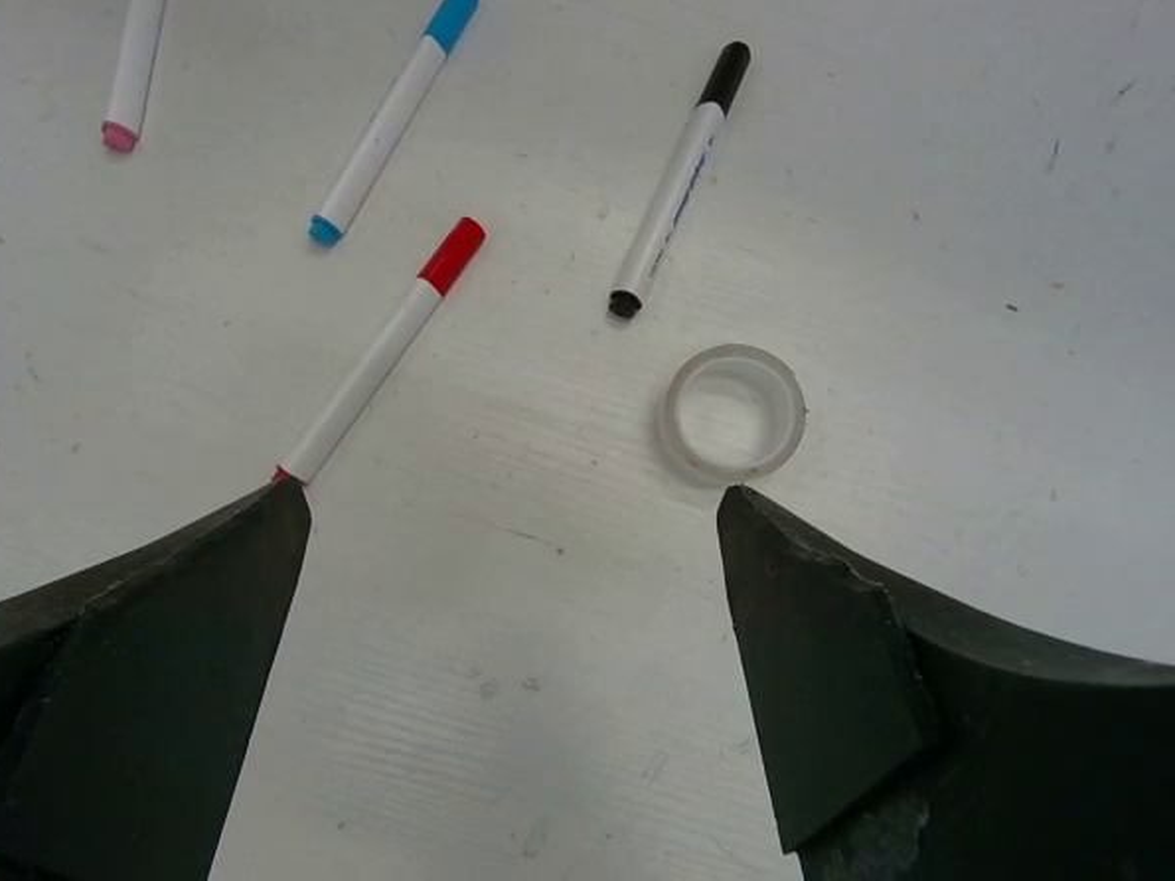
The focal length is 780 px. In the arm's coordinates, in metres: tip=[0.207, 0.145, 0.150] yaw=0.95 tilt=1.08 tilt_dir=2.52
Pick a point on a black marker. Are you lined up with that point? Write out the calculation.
Black marker: pixel (646, 253)
Where the gripper would land if lowered straight down: (527, 537)
Offset right in the image ≈ 0.045 m
Offset up in the image ≈ 0.105 m
Image right, in the arm's axes = (cos(yaw), sin(yaw)) = (cos(0.95), sin(0.95)) = (0.582, 0.813)
Image up, in the arm's axes = (-sin(yaw), cos(yaw)) = (-0.813, 0.582)
Move = offset right × image right + offset up × image up = 0.045 × (0.582, 0.813) + 0.105 × (-0.813, 0.582) = (-0.059, 0.098) m
New position = tip + move = (0.207, 0.145) + (-0.059, 0.098) = (0.148, 0.243) m
Distance to move = √((-0.059)² + 0.098²) = 0.114 m
Lined up (within 0.02 m)? 0.114 ≥ 0.02, so no
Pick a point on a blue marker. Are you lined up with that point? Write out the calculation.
Blue marker: pixel (399, 105)
Where the gripper would land if lowered straight down: (527, 537)
Offset right in the image ≈ -0.051 m
Offset up in the image ≈ 0.166 m
Image right, in the arm's axes = (cos(yaw), sin(yaw)) = (cos(0.95), sin(0.95)) = (0.582, 0.813)
Image up, in the arm's axes = (-sin(yaw), cos(yaw)) = (-0.813, 0.582)
Move = offset right × image right + offset up × image up = -0.051 × (0.582, 0.813) + 0.166 × (-0.813, 0.582) = (-0.165, 0.055) m
New position = tip + move = (0.207, 0.145) + (-0.165, 0.055) = (0.042, 0.200) m
Distance to move = √((-0.165)² + 0.055²) = 0.174 m
Lined up (within 0.02 m)? 0.174 ≥ 0.02, so no
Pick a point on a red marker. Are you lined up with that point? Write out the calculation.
Red marker: pixel (439, 273)
Where the gripper would land if lowered straight down: (527, 537)
Offset right in the image ≈ -0.033 m
Offset up in the image ≈ 0.097 m
Image right, in the arm's axes = (cos(yaw), sin(yaw)) = (cos(0.95), sin(0.95)) = (0.582, 0.813)
Image up, in the arm's axes = (-sin(yaw), cos(yaw)) = (-0.813, 0.582)
Move = offset right × image right + offset up × image up = -0.033 × (0.582, 0.813) + 0.097 × (-0.813, 0.582) = (-0.098, 0.030) m
New position = tip + move = (0.207, 0.145) + (-0.098, 0.030) = (0.109, 0.175) m
Distance to move = √((-0.098)² + 0.030²) = 0.102 m
Lined up (within 0.02 m)? 0.102 ≥ 0.02, so no
